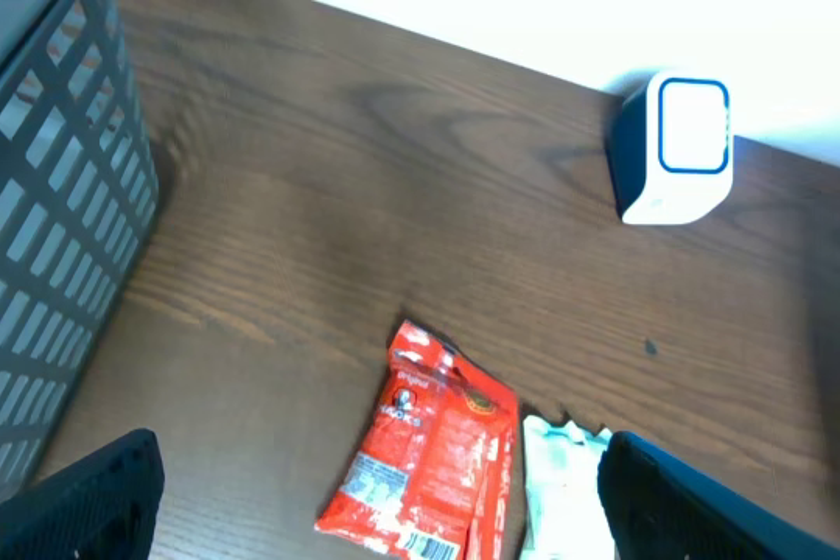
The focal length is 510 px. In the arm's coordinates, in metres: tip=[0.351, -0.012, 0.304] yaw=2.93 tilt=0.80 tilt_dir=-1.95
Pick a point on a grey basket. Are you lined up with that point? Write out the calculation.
Grey basket: at (19, 187)
Going straight down, the gripper lands at: (301, 454)
Error right in the picture ≈ -0.128 m
Error up in the picture ≈ 0.100 m
Picture right, in the arm's axes = (cos(yaw), sin(yaw)) = (cos(2.93), sin(2.93)) = (-0.978, 0.210)
Picture up, in the arm's axes = (-sin(yaw), cos(yaw)) = (-0.210, -0.978)
Move = error right × picture right + error up × picture up = -0.128 × (-0.978, 0.210) + 0.100 × (-0.210, -0.978) = (0.104, -0.125) m
Target = tip + move = (0.351, -0.012) + (0.104, -0.125) = (0.455, -0.137) m
Length of the move = √(0.104² + (-0.125)²) = 0.163 m
Lined up (within 0.02 m)? 0.163 ≥ 0.02, so no
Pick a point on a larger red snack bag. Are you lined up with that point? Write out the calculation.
Larger red snack bag: at (420, 503)
Going straight down, the gripper lands at: (301, 454)
Error right in the picture ≈ 0.086 m
Error up in the picture ≈ -0.032 m
Picture right, in the arm's axes = (cos(yaw), sin(yaw)) = (cos(2.93), sin(2.93)) = (-0.978, 0.210)
Picture up, in the arm's axes = (-sin(yaw), cos(yaw)) = (-0.210, -0.978)
Move = error right × picture right + error up × picture up = 0.086 × (-0.978, 0.210) + (-0.032) × (-0.210, -0.978) = (-0.077, 0.049) m
Target = tip + move = (0.351, -0.012) + (-0.077, 0.049) = (0.274, 0.037) m
Length of the move = √((-0.077)² + 0.049²) = 0.091 m
Lined up (within 0.02 m)? 0.091 ≥ 0.02, so no
